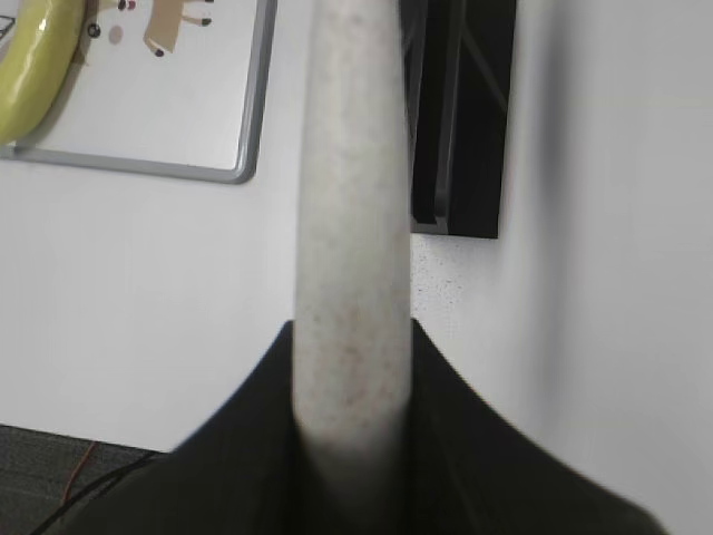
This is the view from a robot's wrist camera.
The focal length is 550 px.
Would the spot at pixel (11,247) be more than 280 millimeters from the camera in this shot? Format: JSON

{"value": true}

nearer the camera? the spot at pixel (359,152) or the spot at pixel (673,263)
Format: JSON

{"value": "spot at pixel (359,152)"}

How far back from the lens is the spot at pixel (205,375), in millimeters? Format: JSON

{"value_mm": 371}

